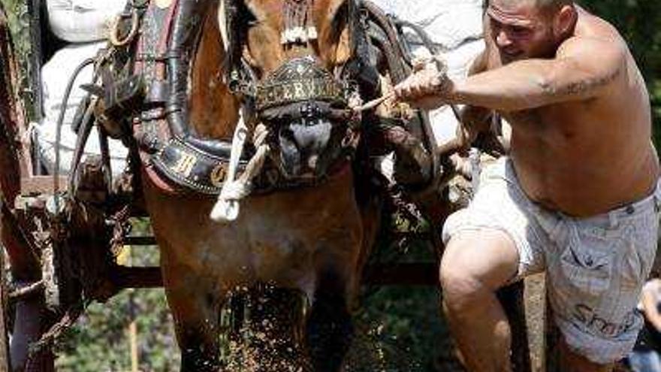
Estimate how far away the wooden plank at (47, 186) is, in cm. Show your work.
Edge pixels: (20, 186), (68, 183)
Physical size ≈ 17.3 cm
Apparent size = √((68 - 20)² + (186 - 183)²) = 48 px
Focal length ≈ 3960 px
Distance from the camera = focal length · physical size / apparent size = 3960 · 17.3 / 48 = 1427.2 cm
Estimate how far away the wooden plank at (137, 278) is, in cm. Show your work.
Edge pixels: (112, 276), (161, 276)
Physical size ≈ 18.9 cm
Apparent size = 161 - 112 = 49 px
Distance from the camera = focal length · physical size / apparent size = 3960 · 18.9 / 49 = 1527.4 cm
